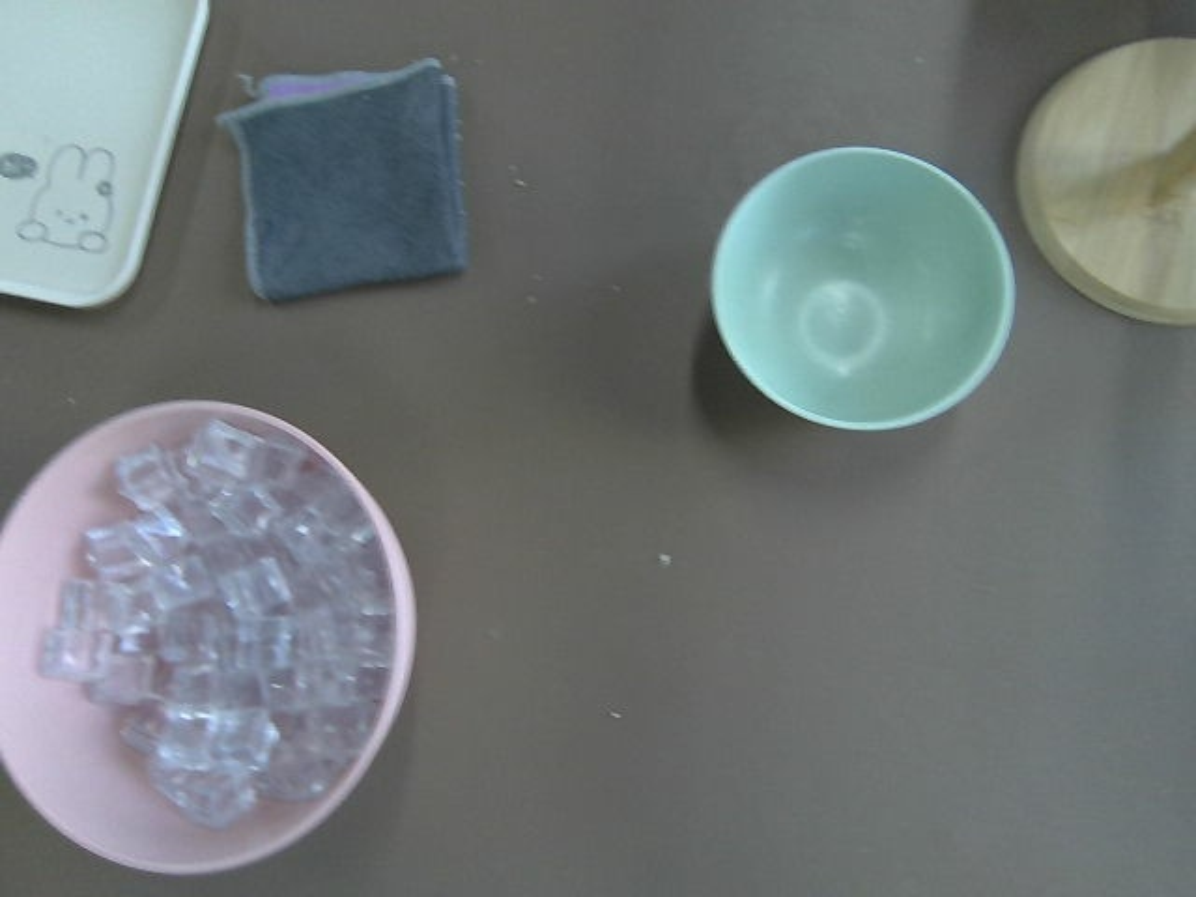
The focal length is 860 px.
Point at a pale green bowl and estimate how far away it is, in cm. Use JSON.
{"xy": [862, 284], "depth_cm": 43.0}
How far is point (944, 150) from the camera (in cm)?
45.1
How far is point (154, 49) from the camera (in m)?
0.52
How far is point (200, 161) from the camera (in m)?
0.51
